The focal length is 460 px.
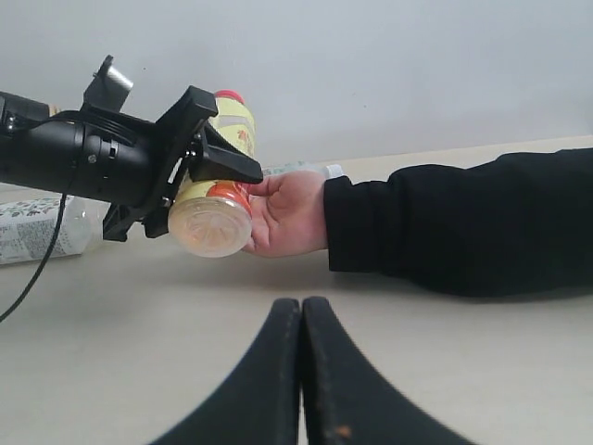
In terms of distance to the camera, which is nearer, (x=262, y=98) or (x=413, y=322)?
(x=413, y=322)

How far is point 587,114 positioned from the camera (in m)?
0.659

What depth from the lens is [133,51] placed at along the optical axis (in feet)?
2.075

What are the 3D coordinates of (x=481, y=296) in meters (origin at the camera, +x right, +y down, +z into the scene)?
(0.161, 0.079, 0.398)

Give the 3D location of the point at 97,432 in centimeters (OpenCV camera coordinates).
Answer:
(-14.2, 16.3, 33.1)

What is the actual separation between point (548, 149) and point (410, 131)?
0.191 meters

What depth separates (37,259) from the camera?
532 millimetres

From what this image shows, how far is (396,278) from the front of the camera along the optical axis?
442 millimetres

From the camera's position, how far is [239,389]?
0.249ft

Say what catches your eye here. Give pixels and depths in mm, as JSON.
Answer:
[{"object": "sleeved forearm", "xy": [463, 227], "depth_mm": 362}, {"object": "pale wall", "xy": [371, 65], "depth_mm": 630}]

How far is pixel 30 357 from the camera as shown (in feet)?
1.319

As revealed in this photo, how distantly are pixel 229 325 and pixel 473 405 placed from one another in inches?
8.13

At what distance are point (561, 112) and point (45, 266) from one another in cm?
70.8

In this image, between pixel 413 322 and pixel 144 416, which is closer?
pixel 144 416

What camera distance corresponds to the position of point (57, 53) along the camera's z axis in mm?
638

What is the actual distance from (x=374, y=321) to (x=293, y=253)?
3.73 inches

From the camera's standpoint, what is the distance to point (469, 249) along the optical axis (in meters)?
0.363

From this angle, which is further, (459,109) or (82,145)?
(459,109)
